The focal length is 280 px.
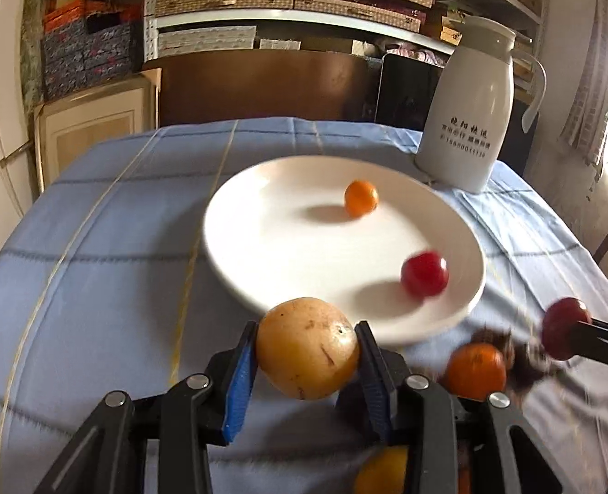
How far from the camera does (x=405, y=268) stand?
0.20 m

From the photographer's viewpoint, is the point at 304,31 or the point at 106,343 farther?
the point at 304,31

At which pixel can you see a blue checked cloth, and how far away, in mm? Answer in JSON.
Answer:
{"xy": [105, 256], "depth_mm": 224}

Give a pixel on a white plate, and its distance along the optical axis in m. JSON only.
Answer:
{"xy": [265, 233], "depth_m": 0.257}

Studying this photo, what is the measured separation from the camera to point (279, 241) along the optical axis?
25.2 centimetres

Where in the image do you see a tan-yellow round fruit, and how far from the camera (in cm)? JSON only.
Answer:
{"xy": [307, 347], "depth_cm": 9.4}

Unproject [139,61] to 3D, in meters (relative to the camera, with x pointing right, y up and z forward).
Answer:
(-0.676, 0.776, 0.823)

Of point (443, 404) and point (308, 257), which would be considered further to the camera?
point (308, 257)

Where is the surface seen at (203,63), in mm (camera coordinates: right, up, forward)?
(-379, 703, 857)

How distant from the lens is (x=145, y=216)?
27.4 cm

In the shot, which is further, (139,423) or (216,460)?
(216,460)

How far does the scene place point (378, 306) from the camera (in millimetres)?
204

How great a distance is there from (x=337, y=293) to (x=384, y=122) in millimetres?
1055

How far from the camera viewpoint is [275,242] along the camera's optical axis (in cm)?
25.0

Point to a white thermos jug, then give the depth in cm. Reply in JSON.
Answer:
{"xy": [470, 109], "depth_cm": 32.7}

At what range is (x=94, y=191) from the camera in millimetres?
304

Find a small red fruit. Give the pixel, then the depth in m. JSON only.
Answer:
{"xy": [424, 274], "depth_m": 0.194}

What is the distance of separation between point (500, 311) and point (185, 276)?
0.944 ft

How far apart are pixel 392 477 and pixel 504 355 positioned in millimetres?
127

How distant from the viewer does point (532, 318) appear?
211 mm

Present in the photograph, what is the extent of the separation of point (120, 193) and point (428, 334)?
0.37 meters

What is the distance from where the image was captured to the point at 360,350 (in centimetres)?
10.1
